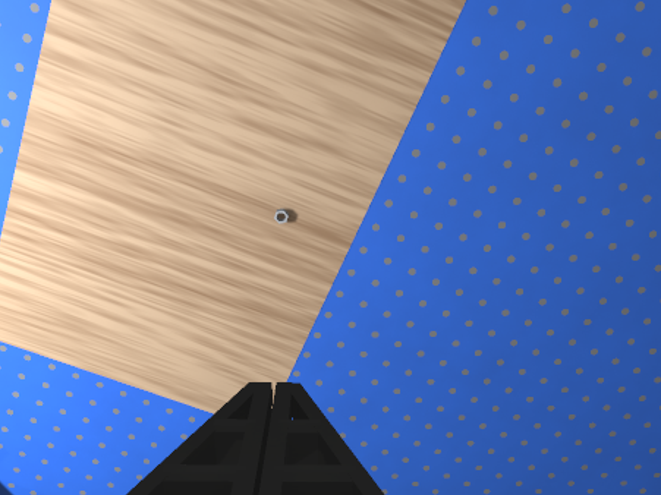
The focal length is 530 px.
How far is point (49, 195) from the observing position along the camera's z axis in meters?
0.389

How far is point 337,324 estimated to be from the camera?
0.431 metres

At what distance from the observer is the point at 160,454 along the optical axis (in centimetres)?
48.9

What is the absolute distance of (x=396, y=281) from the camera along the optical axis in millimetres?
414

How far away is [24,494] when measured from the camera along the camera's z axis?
51.0cm

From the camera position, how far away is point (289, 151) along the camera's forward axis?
0.373 meters

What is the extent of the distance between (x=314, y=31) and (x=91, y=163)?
186mm

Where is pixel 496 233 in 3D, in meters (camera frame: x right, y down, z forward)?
(0.124, -0.011, 0.397)

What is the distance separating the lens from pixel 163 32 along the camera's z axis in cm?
34.1

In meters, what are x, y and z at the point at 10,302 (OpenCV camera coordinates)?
(-0.257, 0.043, 0.426)

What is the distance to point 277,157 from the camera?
0.375m

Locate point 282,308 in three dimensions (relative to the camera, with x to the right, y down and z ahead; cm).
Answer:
(-3.9, 4.8, 42.5)

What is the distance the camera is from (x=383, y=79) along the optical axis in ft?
1.154
